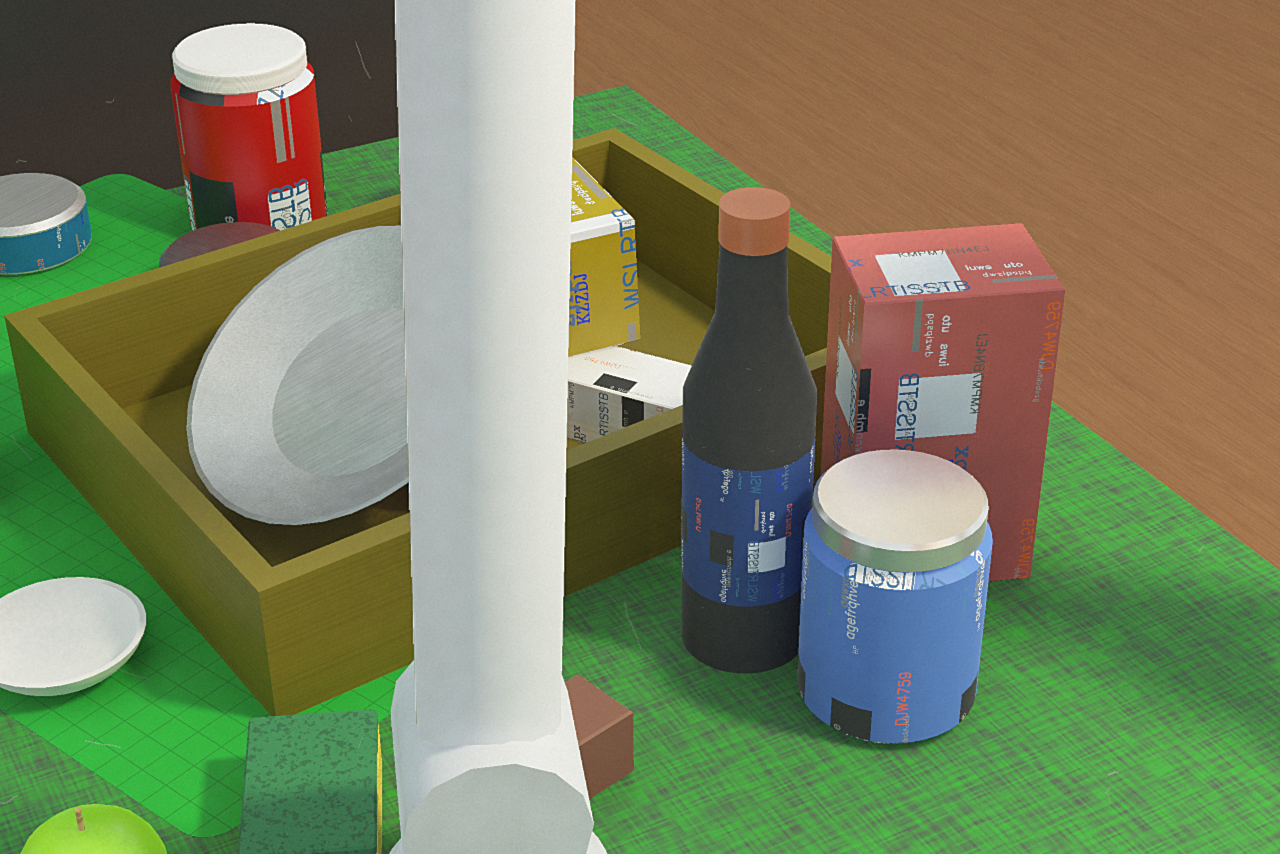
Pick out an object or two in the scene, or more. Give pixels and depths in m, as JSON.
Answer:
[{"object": "plate", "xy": [308, 386], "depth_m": 1.087}, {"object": "box", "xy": [948, 363], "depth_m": 0.944}]

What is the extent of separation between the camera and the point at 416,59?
0.60 metres

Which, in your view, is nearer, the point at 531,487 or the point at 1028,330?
the point at 531,487

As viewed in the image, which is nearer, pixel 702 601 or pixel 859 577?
pixel 859 577

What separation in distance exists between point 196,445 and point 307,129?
0.982 feet

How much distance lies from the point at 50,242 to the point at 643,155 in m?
0.38

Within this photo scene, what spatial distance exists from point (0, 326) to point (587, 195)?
15.05 inches

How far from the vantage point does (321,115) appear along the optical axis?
1600mm

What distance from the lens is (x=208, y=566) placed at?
0.94m

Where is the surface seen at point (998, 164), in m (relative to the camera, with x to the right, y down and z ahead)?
(0.491, -0.359, 2.800)

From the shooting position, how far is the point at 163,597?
101.2 cm

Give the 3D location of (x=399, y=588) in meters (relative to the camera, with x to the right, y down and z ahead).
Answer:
(-0.111, 0.074, 0.942)

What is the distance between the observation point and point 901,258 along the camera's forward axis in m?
0.96

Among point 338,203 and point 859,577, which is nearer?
point 859,577

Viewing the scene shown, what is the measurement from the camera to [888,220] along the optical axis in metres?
2.66

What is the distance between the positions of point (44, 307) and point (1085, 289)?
5.417ft

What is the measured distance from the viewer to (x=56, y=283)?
1282 millimetres

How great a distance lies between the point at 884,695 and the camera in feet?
2.94
